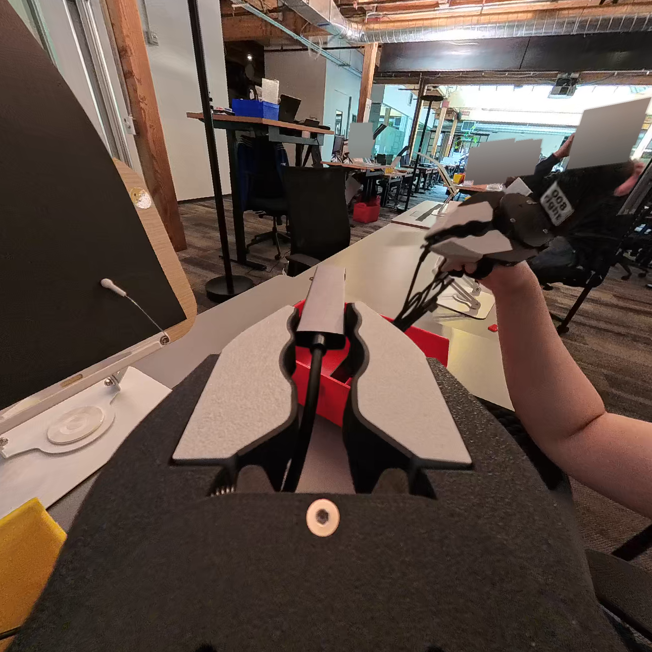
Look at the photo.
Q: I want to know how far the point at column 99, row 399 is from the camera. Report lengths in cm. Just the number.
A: 42.4
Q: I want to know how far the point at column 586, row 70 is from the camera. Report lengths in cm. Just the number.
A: 419.5
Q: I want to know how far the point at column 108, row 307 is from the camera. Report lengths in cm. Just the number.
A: 31.5
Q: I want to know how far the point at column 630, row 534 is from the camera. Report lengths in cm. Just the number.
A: 101.1
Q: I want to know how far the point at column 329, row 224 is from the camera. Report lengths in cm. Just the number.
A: 156.7
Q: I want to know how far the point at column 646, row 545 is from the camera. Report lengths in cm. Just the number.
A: 64.8
